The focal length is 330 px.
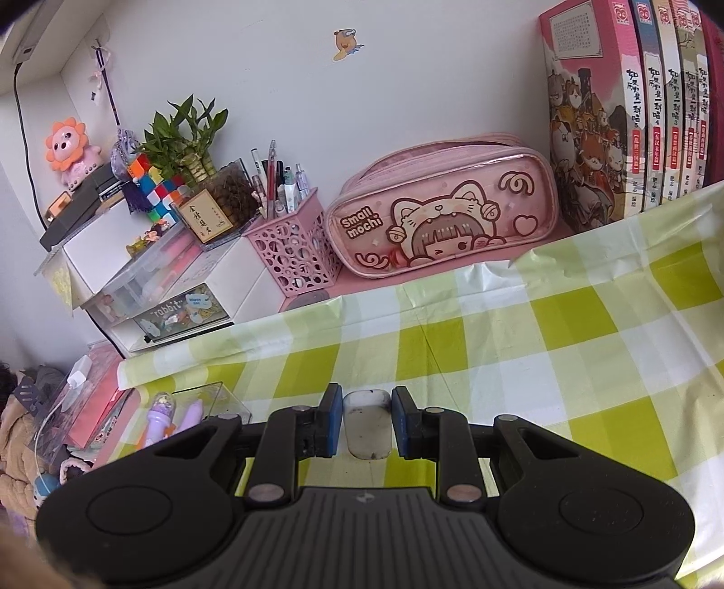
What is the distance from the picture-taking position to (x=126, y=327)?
37.8 centimetres

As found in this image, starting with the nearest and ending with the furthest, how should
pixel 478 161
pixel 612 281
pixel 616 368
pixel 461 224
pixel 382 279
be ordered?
pixel 616 368 < pixel 612 281 < pixel 478 161 < pixel 461 224 < pixel 382 279

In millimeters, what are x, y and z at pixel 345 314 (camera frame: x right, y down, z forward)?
(-17, 0, 310)

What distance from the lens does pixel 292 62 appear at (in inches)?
10.98

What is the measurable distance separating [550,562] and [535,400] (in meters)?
0.162

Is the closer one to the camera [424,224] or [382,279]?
[424,224]

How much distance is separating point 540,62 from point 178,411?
0.470 metres

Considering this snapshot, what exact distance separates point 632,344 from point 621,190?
0.106 metres

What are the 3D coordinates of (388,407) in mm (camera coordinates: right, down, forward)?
(11, 41, 145)

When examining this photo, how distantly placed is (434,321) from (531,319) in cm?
7.9

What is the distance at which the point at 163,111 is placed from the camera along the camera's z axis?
30.7 centimetres

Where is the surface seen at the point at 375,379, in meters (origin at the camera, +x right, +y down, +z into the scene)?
(0.008, 0.048, 0.246)

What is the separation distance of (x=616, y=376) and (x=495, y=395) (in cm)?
7.9

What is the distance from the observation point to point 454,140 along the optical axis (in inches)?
11.62

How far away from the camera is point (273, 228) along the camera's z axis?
34.2 cm

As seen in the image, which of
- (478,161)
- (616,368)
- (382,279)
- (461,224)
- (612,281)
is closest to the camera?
(616,368)

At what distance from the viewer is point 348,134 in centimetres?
33.0

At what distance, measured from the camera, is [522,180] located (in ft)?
0.837

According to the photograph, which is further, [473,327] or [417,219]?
[417,219]

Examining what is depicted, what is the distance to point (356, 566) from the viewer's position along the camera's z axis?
37 millimetres

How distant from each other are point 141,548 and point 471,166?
11.76 inches

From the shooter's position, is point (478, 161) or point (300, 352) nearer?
point (478, 161)

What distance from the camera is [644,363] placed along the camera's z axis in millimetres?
154
